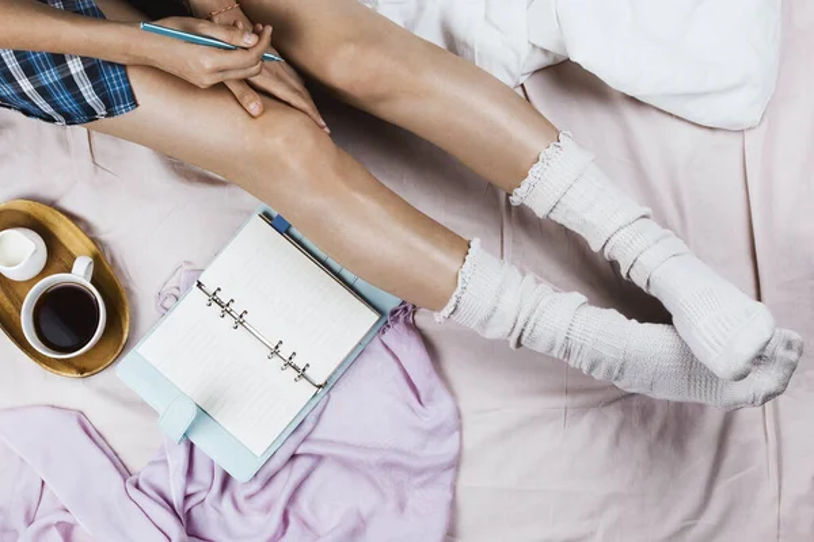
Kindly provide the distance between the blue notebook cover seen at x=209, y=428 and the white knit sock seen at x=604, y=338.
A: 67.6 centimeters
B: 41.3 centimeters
B
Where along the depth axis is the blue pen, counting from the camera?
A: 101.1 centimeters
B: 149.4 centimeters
A
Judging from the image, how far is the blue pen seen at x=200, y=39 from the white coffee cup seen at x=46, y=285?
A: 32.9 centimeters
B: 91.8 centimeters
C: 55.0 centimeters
A
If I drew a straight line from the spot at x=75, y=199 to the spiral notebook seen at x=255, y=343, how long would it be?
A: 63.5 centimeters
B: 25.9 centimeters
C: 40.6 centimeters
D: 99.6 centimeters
B
